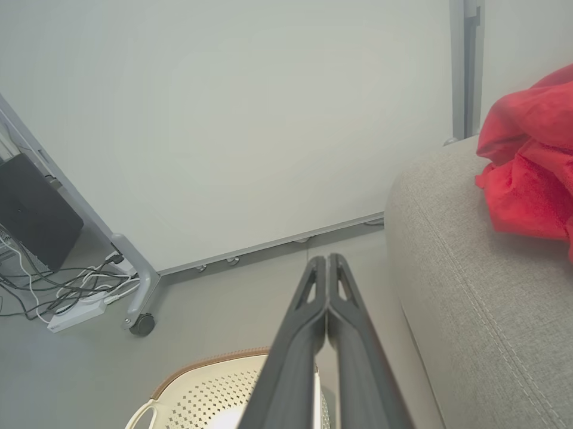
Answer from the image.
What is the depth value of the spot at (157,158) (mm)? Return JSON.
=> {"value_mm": 770}
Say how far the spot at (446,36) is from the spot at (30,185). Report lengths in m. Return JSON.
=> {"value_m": 1.886}
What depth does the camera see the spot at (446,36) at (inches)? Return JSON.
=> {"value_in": 23.8}
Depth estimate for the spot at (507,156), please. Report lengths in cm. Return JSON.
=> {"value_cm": 25.6}
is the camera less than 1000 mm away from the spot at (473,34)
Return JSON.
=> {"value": true}
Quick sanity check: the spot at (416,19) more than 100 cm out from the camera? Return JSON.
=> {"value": false}
